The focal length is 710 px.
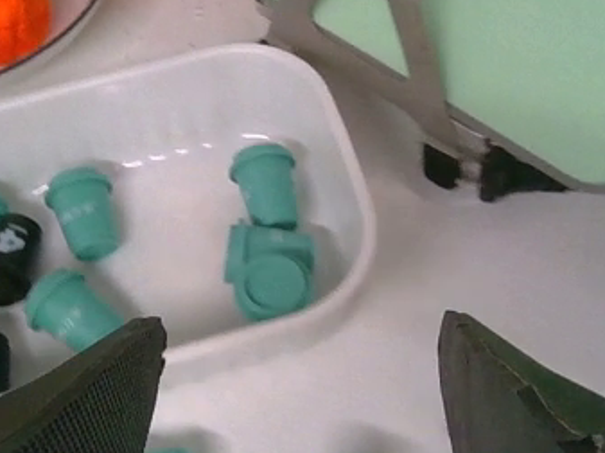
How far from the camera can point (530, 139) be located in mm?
335

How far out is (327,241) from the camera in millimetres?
379

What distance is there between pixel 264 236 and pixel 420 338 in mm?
92

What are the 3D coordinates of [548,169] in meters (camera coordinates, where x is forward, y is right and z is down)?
(0.335, 0.117, -0.027)

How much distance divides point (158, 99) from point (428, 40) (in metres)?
0.144

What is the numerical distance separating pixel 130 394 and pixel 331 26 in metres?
0.295

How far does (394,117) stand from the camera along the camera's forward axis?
1.365 ft

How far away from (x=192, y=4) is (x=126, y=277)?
0.203 meters

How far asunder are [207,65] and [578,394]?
0.999 ft

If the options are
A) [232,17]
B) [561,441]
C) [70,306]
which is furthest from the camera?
[232,17]

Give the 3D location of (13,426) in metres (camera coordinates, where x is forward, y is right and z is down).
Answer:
(0.088, -0.036, 0.025)

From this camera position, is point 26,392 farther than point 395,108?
No

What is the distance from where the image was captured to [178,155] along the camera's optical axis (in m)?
0.409

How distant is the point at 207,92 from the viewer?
1.252 ft

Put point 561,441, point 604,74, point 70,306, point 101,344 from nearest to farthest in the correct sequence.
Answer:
point 561,441
point 101,344
point 604,74
point 70,306

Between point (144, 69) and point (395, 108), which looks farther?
point (395, 108)

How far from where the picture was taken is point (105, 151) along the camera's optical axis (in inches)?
15.66

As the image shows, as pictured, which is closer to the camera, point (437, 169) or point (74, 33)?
point (437, 169)

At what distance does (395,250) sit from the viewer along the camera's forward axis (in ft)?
1.224

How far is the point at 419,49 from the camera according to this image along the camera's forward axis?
340 millimetres

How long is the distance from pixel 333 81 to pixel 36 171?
7.13 inches

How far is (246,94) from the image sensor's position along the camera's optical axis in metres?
0.385

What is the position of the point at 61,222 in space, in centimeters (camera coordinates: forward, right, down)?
(36.8, -12.6, -0.2)
